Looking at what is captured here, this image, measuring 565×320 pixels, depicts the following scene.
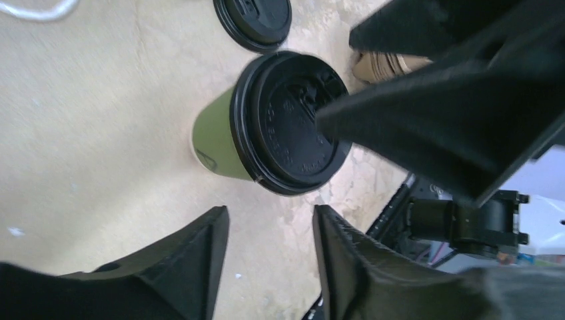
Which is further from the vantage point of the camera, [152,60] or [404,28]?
[152,60]

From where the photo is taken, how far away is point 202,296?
10.5 cm

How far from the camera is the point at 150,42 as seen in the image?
229 millimetres

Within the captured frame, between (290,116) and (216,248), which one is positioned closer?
(216,248)

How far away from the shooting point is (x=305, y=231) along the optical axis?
327mm

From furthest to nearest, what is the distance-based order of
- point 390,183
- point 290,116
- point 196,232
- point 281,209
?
point 390,183
point 281,209
point 290,116
point 196,232

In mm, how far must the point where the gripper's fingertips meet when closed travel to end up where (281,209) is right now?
159

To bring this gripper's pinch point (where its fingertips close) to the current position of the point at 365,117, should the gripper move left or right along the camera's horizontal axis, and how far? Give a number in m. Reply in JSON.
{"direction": "right", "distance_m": 0.042}

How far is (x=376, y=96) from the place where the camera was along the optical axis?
11.3cm

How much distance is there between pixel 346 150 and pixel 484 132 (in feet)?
0.299

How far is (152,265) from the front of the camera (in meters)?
0.072

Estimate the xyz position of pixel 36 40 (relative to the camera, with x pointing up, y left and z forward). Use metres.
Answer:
(0.079, 0.162, 0.184)

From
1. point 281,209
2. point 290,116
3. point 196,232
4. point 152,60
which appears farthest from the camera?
point 281,209

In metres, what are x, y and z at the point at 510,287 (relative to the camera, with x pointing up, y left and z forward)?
(-0.014, -0.025, 0.031)

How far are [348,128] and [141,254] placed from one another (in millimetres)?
97

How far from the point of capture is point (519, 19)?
0.077 meters

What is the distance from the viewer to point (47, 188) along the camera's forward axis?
0.183m

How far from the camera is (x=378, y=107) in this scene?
11.7 cm

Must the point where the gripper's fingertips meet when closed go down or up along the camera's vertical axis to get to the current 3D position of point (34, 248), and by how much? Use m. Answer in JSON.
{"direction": "down", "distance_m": 0.029}

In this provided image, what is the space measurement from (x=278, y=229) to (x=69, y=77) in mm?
219

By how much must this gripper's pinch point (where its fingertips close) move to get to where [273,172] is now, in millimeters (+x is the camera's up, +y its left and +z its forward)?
(20, 0, 12)

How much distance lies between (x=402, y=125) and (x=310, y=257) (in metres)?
0.244

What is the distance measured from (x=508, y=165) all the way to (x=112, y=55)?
24.9 centimetres

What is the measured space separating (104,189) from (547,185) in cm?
74.4

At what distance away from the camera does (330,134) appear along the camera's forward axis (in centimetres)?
14.1

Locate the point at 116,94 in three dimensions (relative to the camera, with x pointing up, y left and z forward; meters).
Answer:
(0.051, 0.127, 0.212)
